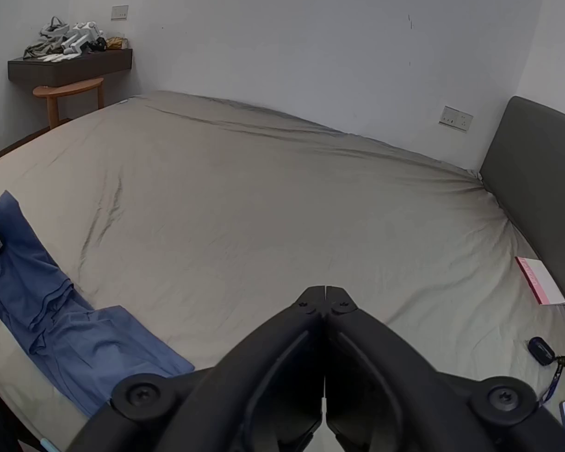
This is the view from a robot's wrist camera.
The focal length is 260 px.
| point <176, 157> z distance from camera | 81.8 centimeters |
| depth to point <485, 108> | 97.8 centimeters |
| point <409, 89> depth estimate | 106.1 centimeters |
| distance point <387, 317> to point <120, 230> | 59.5 centimeters |
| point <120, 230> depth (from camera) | 54.1 centimeters |
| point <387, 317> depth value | 47.2 centimeters |
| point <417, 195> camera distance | 87.3 centimeters |
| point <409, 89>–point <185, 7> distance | 134.0 centimeters |
